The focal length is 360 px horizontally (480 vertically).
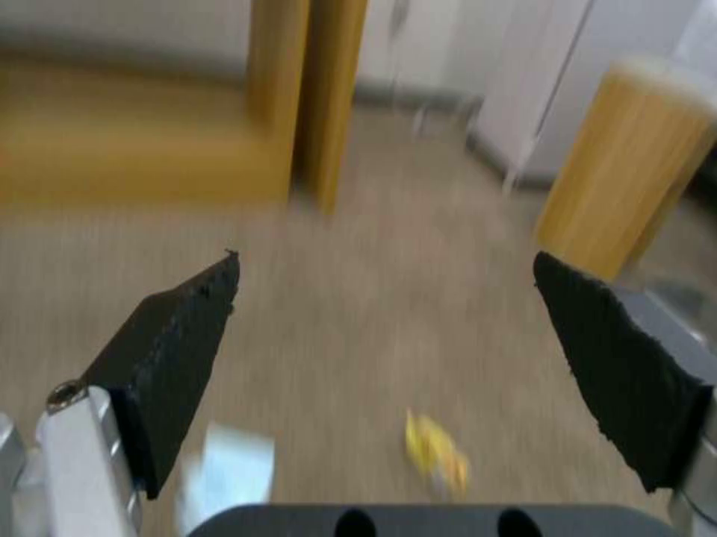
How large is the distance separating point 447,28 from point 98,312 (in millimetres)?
1505

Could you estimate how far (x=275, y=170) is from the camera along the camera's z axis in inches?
32.46

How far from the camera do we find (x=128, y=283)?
1.969 ft

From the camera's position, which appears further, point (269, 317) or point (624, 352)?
point (269, 317)

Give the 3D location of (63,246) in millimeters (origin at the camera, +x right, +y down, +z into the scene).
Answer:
(-504, -29, 611)

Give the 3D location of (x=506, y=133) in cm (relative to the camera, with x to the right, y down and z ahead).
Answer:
(53.9, -37.2, 131.4)

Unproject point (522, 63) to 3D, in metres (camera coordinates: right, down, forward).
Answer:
(0.568, -0.535, 1.246)

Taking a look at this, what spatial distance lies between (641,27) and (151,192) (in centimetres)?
145.4

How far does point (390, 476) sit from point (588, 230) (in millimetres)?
795

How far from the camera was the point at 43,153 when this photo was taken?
61.9 cm

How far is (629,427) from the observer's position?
0.276 feet

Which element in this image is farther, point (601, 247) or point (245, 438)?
point (601, 247)

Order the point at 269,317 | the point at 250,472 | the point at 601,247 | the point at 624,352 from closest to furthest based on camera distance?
the point at 624,352
the point at 250,472
the point at 269,317
the point at 601,247

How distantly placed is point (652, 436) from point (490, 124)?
143.9 centimetres

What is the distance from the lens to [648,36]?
45.70 inches

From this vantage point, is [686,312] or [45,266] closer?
[45,266]

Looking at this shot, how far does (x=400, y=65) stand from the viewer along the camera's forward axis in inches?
60.36

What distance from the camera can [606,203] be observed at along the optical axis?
93.0 cm

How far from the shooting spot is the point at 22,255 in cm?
57.7

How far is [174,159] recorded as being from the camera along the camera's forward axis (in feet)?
2.355

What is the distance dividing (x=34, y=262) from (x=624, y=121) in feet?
4.071

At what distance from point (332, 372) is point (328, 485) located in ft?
0.483

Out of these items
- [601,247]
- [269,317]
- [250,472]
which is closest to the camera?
[250,472]
